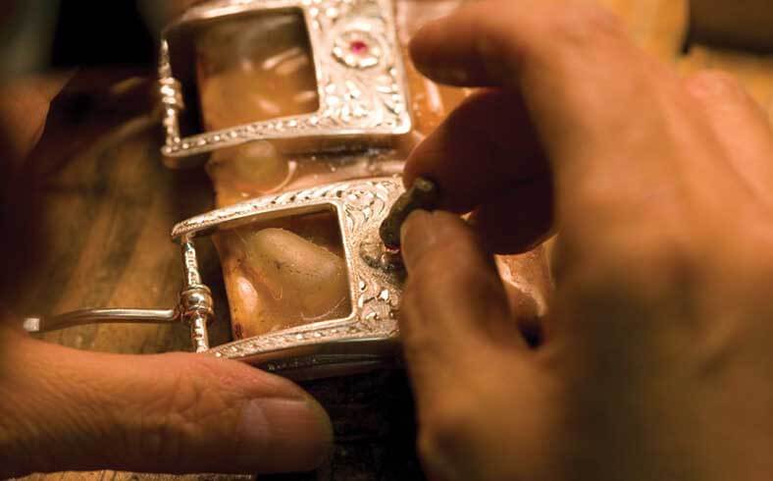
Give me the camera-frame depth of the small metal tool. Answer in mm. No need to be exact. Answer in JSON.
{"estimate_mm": 188}
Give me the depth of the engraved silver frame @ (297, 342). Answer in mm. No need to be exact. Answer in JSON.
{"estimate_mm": 190}
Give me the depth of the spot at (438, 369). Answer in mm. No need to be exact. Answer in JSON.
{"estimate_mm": 160}
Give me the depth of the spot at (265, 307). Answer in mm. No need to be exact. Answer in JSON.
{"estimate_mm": 204}
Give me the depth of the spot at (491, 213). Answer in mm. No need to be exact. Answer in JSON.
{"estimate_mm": 193}
